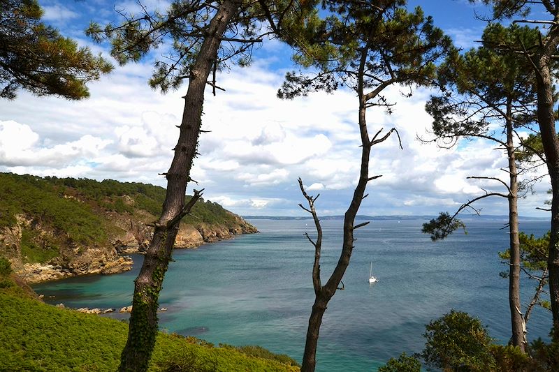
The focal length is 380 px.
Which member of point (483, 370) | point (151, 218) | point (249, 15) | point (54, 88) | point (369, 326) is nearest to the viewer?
point (483, 370)

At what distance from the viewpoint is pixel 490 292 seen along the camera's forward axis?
135ft

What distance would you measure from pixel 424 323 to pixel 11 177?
57722mm

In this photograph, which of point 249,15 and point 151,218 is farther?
point 151,218

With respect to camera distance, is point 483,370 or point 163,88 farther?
point 163,88

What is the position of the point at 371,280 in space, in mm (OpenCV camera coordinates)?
(11016, 11393, 45500)

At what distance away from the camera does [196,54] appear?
7.01m

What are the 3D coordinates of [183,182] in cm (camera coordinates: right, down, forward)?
(-117, -4, 463)

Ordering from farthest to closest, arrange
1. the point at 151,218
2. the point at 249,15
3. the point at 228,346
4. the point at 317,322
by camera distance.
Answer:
the point at 151,218, the point at 228,346, the point at 249,15, the point at 317,322

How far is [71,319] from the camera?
1273 centimetres

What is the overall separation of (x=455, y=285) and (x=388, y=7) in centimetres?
4410

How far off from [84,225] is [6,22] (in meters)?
48.2

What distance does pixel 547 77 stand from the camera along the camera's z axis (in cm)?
538

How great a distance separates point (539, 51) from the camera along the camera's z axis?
5.38m

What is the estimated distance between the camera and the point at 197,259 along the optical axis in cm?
6719

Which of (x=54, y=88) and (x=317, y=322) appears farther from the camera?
(x=54, y=88)

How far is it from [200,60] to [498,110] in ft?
32.3

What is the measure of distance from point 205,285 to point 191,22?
41.0 meters

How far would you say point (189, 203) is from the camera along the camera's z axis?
4133 mm

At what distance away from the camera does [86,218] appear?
54.3m

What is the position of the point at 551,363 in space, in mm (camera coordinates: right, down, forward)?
(2590, 1695, 3611)

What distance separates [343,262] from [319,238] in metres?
0.55

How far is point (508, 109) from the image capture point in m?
11.3
